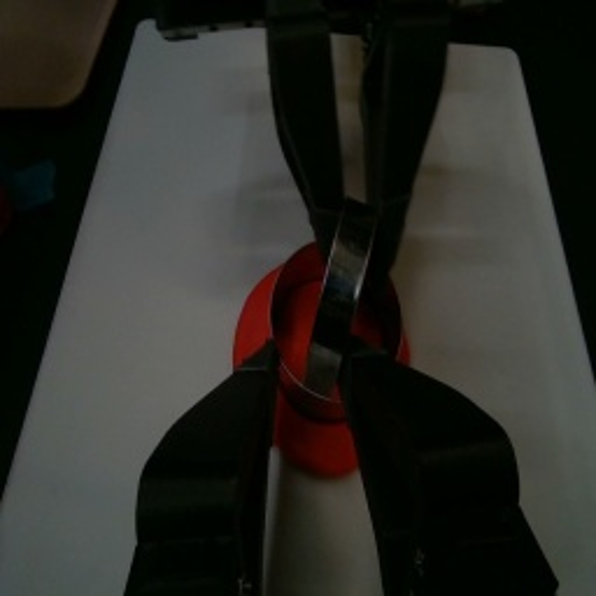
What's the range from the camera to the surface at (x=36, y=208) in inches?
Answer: 6.6 in
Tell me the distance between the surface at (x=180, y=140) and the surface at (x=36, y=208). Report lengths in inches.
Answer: 2.8 in
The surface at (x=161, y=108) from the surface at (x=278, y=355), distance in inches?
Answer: 4.8 in
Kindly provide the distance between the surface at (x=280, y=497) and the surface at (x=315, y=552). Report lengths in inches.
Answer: 0.8 in
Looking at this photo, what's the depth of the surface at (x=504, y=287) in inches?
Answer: 6.4 in
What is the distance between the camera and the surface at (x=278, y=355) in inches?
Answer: 5.1 in
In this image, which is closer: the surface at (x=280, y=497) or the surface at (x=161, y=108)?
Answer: the surface at (x=280, y=497)
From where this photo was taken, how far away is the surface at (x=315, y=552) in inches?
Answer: 5.1 in
